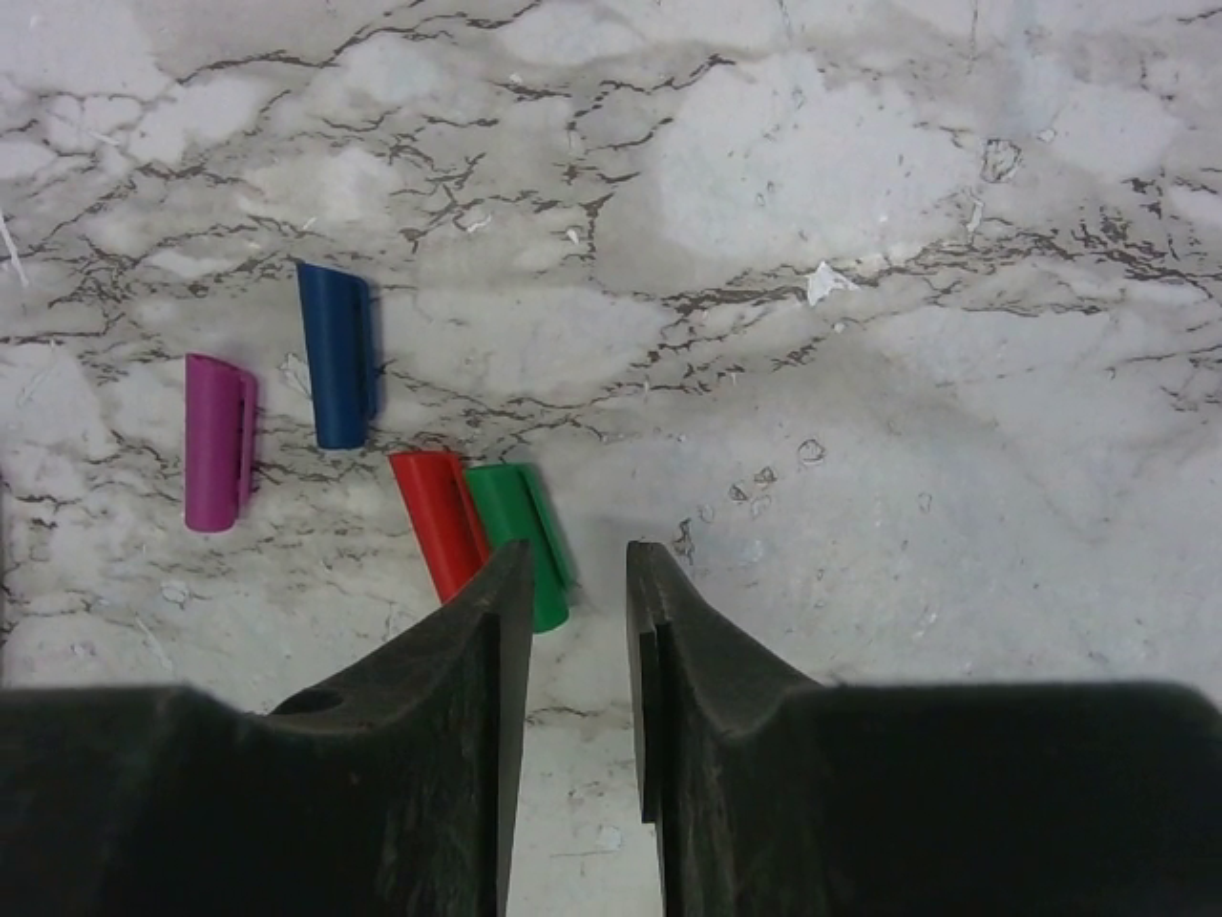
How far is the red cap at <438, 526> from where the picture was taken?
approx. 0.172 m

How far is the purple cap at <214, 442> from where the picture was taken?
approx. 0.174 m

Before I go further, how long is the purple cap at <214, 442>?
approx. 0.041 m

